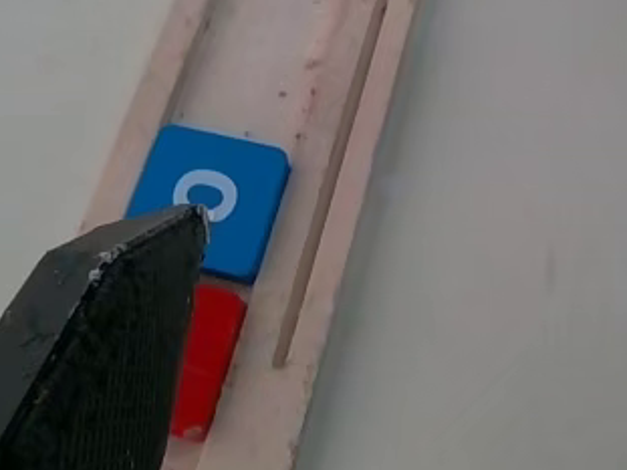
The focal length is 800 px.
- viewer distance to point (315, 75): 19.7 centimeters
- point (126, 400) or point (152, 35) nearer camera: point (126, 400)
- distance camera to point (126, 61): 20.2 centimeters
